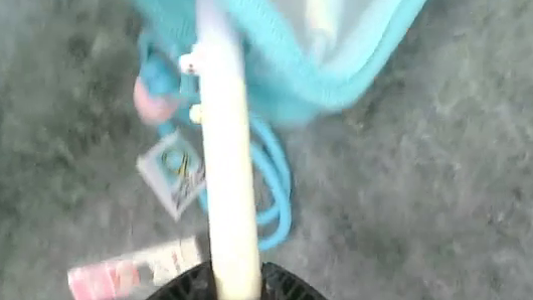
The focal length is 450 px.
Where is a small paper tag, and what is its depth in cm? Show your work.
Location: (173, 170)
Edges: (154, 145), (194, 198)
Size in the image = sqrt((194 - 154)**2 + (198 - 145)**2) = 66 px
True size ~ 3.1 cm
Distance from the camera = focal length * true size / size in the image = 450 * 3.1 / 66 = 21.1 cm
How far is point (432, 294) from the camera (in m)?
0.233
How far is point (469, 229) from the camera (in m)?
0.231
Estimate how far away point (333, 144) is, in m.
0.219
